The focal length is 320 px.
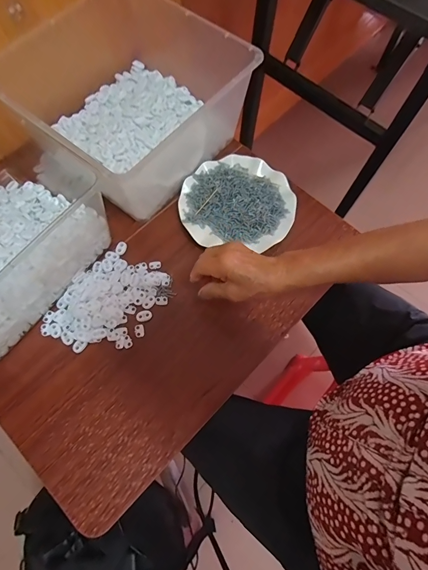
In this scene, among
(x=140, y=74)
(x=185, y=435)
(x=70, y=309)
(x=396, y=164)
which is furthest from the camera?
(x=396, y=164)

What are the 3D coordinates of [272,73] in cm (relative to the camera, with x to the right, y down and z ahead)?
(12.7, -46.2, 71.6)

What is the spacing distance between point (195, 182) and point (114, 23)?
13.73 inches

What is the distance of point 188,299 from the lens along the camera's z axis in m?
0.481

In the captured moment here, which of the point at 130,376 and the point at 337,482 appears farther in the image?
the point at 130,376

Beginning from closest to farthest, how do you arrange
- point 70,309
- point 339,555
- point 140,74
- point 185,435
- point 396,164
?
1. point 339,555
2. point 185,435
3. point 70,309
4. point 140,74
5. point 396,164

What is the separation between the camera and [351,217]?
2.114 m

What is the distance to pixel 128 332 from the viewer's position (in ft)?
1.505

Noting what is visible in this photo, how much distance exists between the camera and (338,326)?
491 millimetres

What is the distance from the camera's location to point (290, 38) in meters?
0.670

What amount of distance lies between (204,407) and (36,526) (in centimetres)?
40.6

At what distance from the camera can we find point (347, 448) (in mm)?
308

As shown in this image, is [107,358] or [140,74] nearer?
[107,358]

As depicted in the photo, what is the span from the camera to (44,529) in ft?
1.747

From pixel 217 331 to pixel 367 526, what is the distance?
0.275 meters

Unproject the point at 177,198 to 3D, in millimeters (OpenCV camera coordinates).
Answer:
(-63, -144, 540)

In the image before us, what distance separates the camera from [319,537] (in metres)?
0.316

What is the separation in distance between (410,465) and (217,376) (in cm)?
24.3

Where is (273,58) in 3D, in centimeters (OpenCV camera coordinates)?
(13.0, -49.9, 72.5)

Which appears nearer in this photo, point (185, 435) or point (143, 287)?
point (185, 435)

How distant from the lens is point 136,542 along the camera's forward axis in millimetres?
530

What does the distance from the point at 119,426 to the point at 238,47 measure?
576 millimetres

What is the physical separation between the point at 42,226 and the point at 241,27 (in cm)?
62.2
